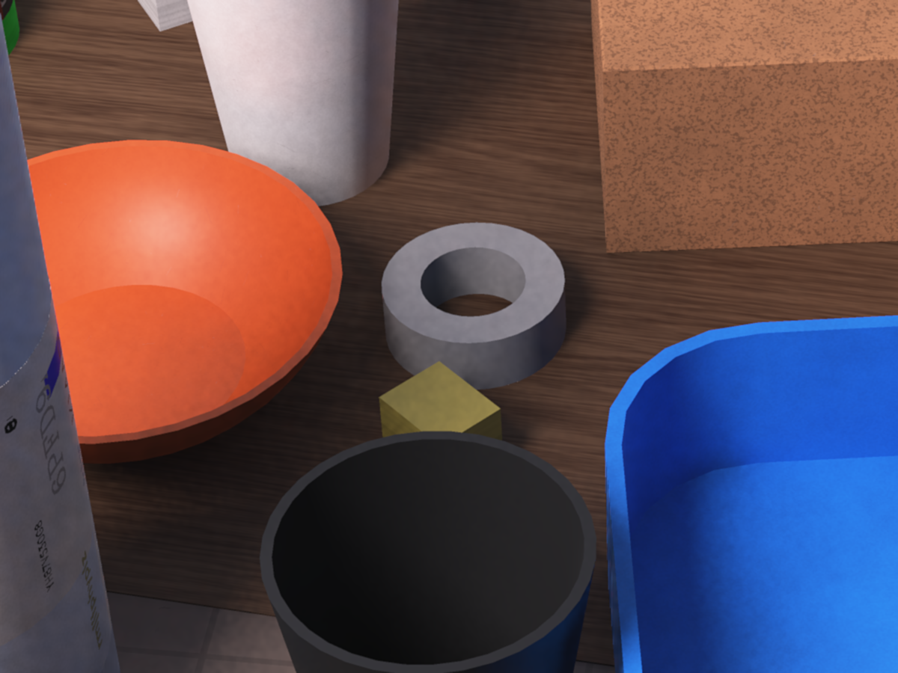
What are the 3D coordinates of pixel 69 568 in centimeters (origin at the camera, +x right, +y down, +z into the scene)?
(-9.4, 5.8, 76.2)

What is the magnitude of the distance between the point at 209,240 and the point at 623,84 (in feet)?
0.46

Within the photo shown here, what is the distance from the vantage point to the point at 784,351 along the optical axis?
2.829ft

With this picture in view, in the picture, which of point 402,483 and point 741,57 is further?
point 741,57

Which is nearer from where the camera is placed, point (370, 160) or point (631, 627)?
point (631, 627)

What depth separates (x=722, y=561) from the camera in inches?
33.97

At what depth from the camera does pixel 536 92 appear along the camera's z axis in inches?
40.62

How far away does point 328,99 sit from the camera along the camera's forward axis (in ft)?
3.15

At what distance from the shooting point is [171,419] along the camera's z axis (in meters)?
0.92

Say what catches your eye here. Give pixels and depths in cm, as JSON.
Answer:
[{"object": "bowl", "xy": [178, 289], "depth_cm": 96.0}]

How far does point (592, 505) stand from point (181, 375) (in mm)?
135

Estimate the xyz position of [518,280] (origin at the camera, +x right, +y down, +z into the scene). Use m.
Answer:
(0.021, -0.017, 0.943)

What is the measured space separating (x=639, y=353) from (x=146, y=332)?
151 millimetres

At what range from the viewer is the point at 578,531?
2.526 ft

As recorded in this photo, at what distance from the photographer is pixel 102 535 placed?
0.89 m

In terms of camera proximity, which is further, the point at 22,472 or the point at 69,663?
the point at 69,663

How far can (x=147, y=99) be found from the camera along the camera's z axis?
1.04 m

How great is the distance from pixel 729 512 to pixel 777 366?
0.04m
